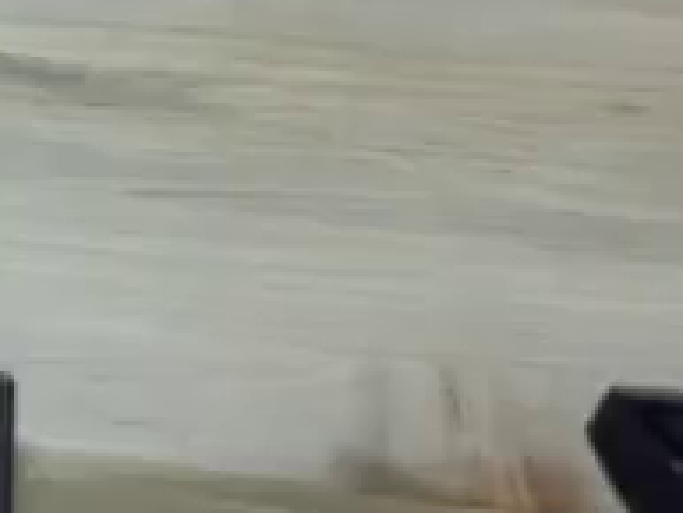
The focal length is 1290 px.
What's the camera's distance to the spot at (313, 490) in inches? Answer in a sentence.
The distance between the lens and the spot at (313, 490) is 17.1in.
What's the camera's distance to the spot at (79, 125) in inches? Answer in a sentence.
The distance between the lens and the spot at (79, 125) is 17.8in.
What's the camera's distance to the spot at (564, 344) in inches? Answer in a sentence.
The distance between the lens and the spot at (564, 344) is 18.3in.
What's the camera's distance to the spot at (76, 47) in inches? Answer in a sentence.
The distance between the lens and the spot at (76, 47) is 18.1in.
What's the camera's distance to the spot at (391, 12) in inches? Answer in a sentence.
The distance between the lens and the spot at (391, 12) is 19.1in.
